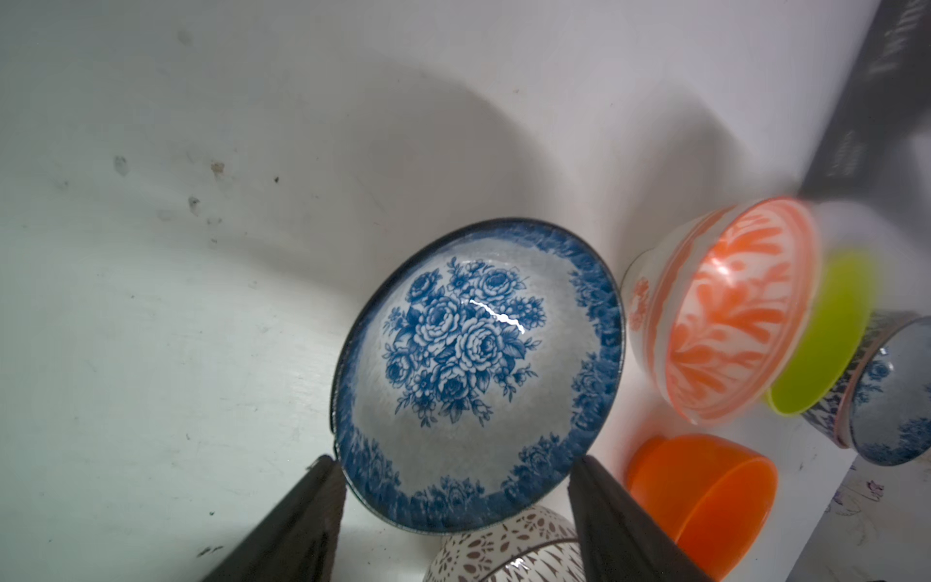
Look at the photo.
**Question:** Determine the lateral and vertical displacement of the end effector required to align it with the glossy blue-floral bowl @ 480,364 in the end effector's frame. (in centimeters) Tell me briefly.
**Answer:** It's 1.0cm right and 2.3cm down in the gripper's frame.

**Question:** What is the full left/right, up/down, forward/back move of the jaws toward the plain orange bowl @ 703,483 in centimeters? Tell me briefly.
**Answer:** 15.2cm right, 10.6cm down and 6.7cm forward, gripper frame.

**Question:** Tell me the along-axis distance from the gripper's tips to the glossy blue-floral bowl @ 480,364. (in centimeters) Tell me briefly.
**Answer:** About 7.2cm along the axis.

